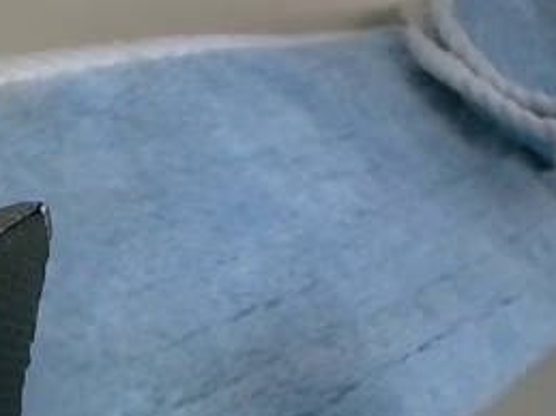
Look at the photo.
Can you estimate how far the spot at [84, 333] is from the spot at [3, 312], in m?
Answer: About 0.048 meters.
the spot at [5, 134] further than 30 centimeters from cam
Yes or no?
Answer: No
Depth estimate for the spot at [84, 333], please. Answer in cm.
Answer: Approximately 13.6 centimeters.
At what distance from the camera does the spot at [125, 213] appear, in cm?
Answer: Looks like 16.1 centimeters.
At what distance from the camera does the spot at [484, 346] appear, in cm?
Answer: The depth is 17.6 centimeters.
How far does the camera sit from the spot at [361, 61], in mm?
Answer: Roughly 245 millimeters.
